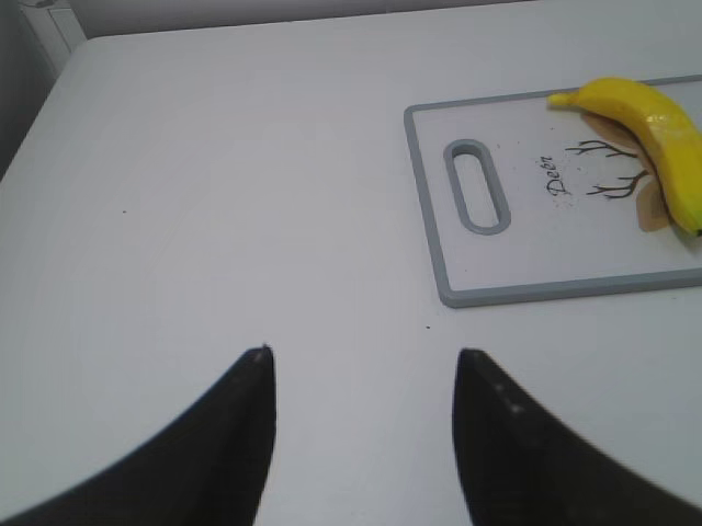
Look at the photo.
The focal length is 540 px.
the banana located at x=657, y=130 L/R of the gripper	Right.
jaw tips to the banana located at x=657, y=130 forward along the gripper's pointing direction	34.3 centimetres.
